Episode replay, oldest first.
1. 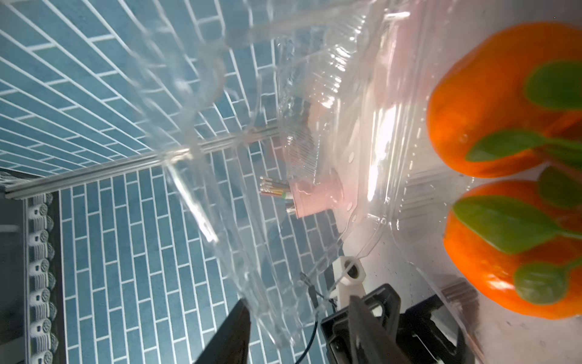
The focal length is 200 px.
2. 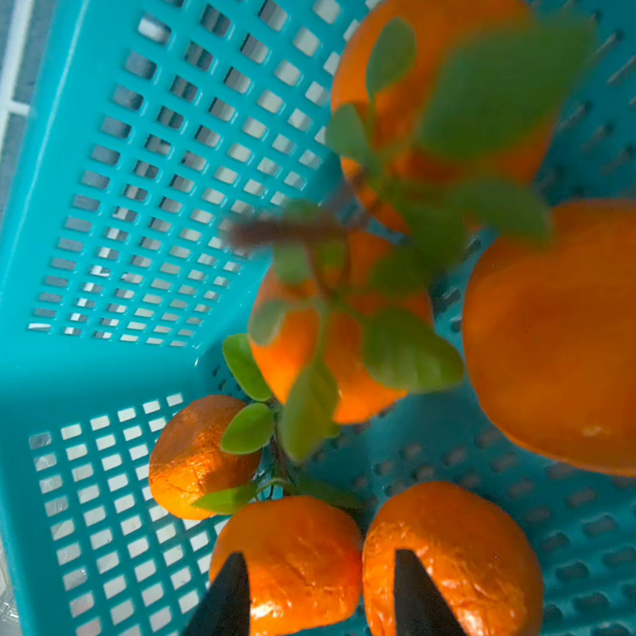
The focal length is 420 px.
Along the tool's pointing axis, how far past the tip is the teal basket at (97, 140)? Roughly 0.09 m.
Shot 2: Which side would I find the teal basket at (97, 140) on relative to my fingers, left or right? Left.
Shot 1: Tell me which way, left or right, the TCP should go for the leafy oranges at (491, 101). Right.
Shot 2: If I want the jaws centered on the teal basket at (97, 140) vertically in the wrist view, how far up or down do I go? Up 0.08 m.
